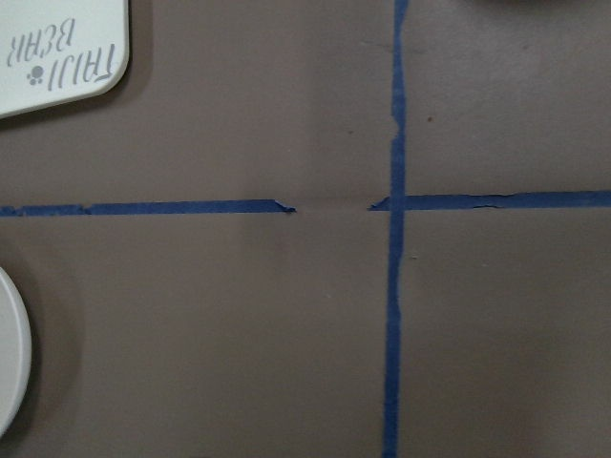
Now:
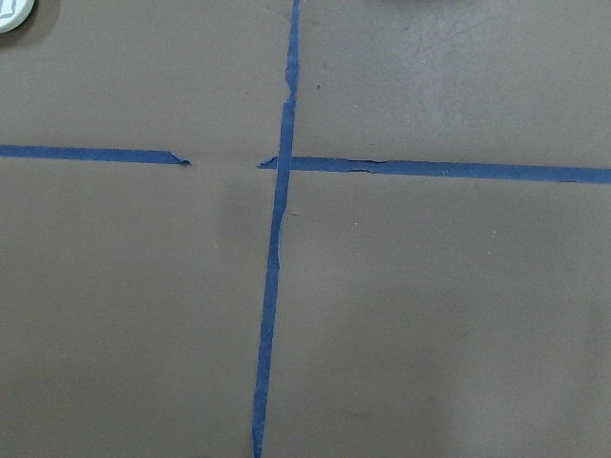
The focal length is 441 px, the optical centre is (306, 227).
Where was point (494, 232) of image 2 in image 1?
out of view
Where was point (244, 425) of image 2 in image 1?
out of view
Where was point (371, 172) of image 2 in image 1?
[498, 207]
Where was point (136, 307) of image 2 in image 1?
[250, 363]
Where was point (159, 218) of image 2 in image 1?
[267, 268]
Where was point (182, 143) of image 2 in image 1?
[286, 190]
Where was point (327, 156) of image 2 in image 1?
[445, 193]
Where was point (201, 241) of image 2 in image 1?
[313, 291]
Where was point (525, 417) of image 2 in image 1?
out of view
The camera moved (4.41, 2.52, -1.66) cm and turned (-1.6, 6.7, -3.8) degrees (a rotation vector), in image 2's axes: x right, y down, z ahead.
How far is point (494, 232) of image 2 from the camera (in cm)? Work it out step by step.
Same point in image 1: out of view, so can't triangulate
Depth ~ 29.4 cm
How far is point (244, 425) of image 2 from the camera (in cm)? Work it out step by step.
Same point in image 1: out of view, so can't triangulate
Depth ~ 31.5 cm
